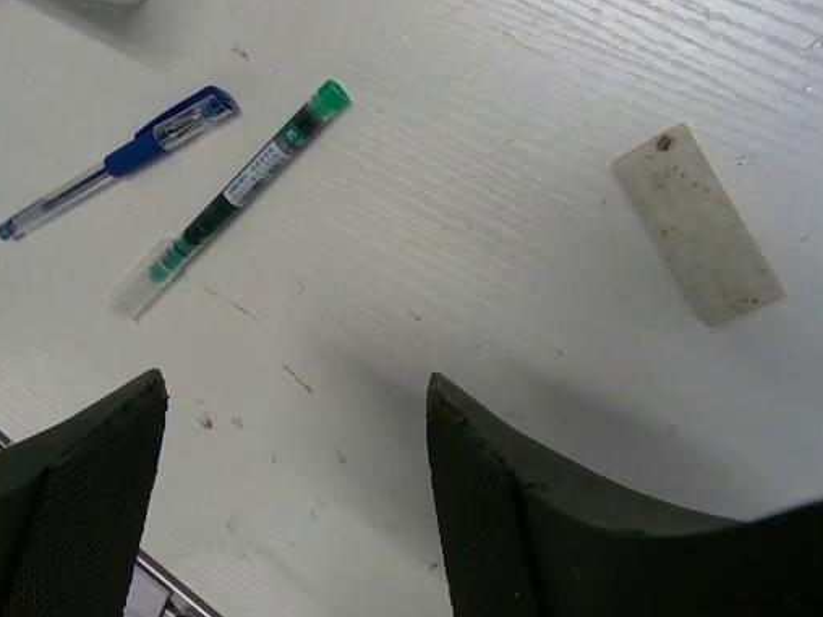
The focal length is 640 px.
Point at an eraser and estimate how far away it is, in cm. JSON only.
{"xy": [721, 271], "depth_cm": 17.1}
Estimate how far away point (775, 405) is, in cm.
18.3
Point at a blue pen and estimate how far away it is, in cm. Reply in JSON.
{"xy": [208, 106], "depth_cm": 23.3}
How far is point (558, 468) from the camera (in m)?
0.091
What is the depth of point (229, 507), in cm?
29.4
